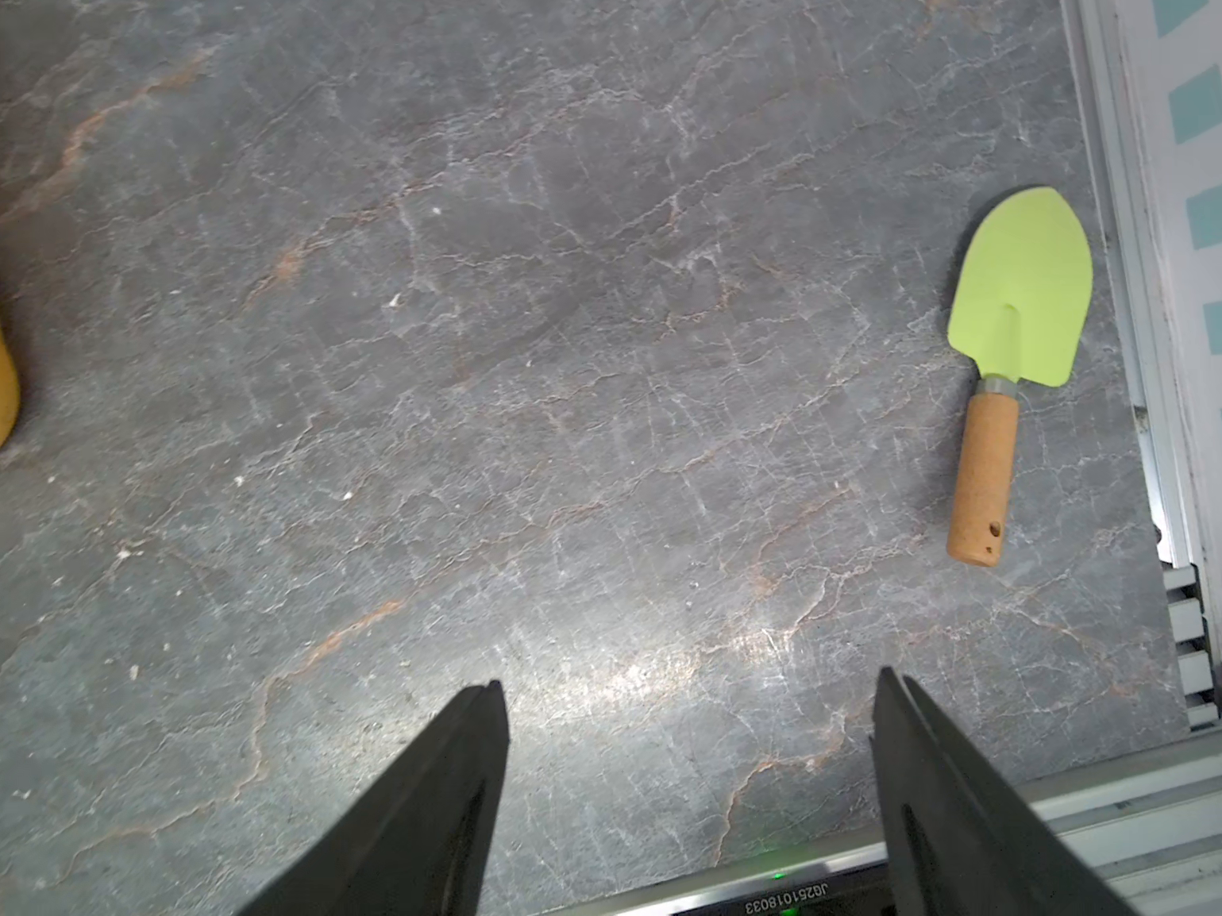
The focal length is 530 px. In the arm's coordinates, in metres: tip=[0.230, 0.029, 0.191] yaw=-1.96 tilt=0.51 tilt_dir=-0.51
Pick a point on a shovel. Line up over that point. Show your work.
Shovel: pixel (1027, 272)
Spot straight below the gripper: (659, 547)
Error right in the picture ≈ 0.194 m
Error up in the picture ≈ 0.137 m
Picture right, in the arm's axes = (cos(yaw), sin(yaw)) = (cos(-1.96), sin(-1.96)) = (-0.379, -0.925)
Picture up, in the arm's axes = (-sin(yaw), cos(yaw)) = (0.925, -0.379)
Move = error right · picture right + error up · picture up = 0.194 · (-0.379, -0.925) + 0.137 · (0.925, -0.379) = (0.053, -0.231) m
Target = tip + move = (0.230, 0.029) + (0.053, -0.231) = (0.283, -0.202) m
Length of the move = √(0.053² + (-0.231)²) = 0.237 m
Lined up before moving (within 0.02 m)? 0.237 ≥ 0.02, so no
